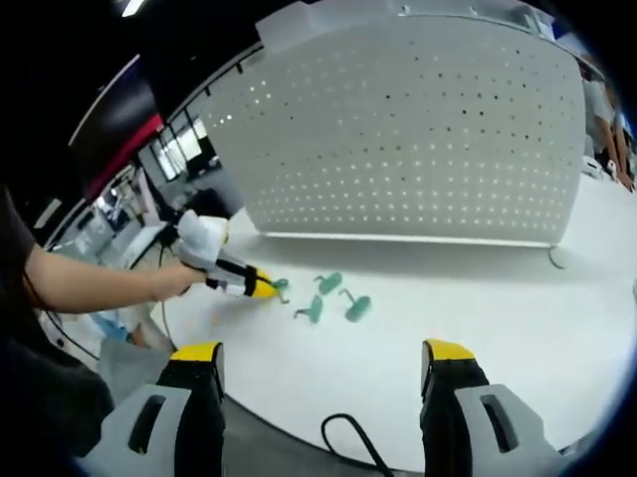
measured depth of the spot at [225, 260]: 33.0cm
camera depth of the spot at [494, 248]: 28.7cm
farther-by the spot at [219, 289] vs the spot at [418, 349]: 20.6cm
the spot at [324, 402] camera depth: 20.6cm
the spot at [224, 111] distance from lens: 31.4cm
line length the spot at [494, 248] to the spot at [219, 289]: 56.9cm
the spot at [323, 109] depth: 26.5cm
